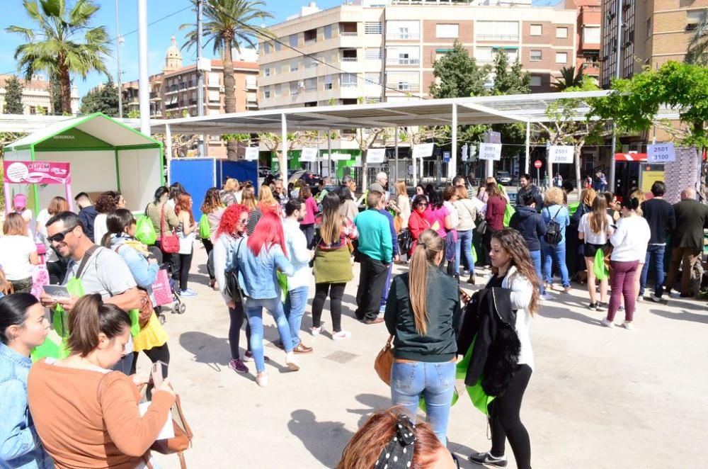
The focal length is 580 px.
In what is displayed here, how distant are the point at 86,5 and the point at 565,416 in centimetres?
2506

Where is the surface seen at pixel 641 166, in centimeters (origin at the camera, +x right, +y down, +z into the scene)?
(850, -200, 1716)

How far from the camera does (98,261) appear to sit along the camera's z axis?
3.77 m

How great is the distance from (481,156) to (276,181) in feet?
17.0

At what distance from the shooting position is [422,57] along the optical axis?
5675 centimetres

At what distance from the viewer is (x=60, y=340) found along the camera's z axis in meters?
5.09

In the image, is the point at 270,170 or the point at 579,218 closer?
the point at 579,218

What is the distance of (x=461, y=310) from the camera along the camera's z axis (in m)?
3.65

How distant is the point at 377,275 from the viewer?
733 cm

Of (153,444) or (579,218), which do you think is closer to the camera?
(153,444)

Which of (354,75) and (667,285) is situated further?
(354,75)

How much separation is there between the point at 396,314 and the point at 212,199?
615cm

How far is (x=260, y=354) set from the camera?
543cm

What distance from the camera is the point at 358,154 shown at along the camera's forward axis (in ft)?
167

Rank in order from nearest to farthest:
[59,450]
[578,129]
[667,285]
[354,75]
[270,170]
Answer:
1. [59,450]
2. [667,285]
3. [578,129]
4. [270,170]
5. [354,75]

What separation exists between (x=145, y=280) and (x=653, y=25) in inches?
1650

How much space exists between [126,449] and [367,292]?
533 cm

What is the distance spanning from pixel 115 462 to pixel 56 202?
5.85m

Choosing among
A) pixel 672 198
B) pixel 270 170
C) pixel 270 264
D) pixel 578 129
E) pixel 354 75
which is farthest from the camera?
pixel 354 75

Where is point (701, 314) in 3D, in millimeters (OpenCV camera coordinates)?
(4779, 1096, 7977)

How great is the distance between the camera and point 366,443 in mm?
1485

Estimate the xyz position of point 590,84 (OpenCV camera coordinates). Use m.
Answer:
(9.49, -6.02, 23.30)

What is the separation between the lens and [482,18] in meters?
56.1
